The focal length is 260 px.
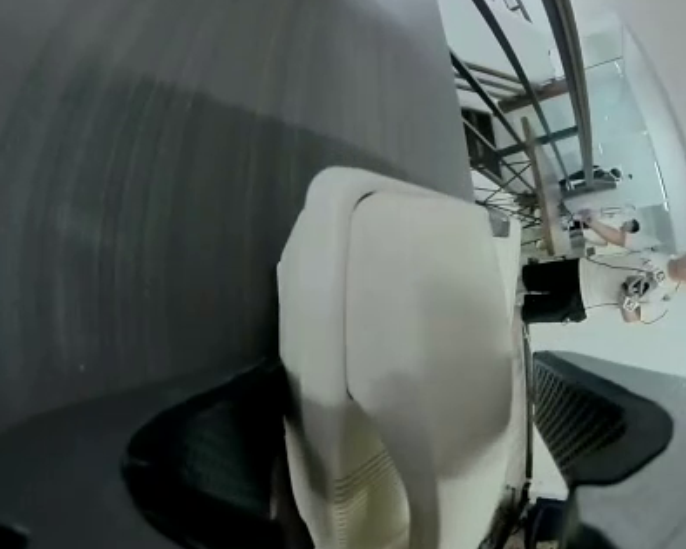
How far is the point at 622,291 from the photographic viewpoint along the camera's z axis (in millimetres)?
963

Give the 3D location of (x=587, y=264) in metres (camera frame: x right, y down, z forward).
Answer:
(1.454, -0.007, 1.160)

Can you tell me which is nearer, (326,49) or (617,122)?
(326,49)

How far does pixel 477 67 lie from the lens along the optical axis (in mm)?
1997

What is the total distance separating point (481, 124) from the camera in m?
2.731

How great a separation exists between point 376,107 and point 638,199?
5051 mm

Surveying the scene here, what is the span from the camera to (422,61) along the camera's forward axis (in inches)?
8.98

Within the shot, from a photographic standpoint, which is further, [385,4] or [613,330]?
[613,330]

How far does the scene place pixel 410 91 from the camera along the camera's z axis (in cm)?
20.7

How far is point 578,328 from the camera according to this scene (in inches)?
86.45

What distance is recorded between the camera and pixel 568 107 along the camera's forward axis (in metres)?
2.920

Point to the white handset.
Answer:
[401, 347]

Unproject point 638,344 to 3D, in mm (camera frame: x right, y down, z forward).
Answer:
(2958, 912, 1679)

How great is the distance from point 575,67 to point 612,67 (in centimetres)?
469.8

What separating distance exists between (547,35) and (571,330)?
4154 mm

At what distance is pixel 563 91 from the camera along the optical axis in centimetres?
194.2

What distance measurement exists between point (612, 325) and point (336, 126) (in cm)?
338.1
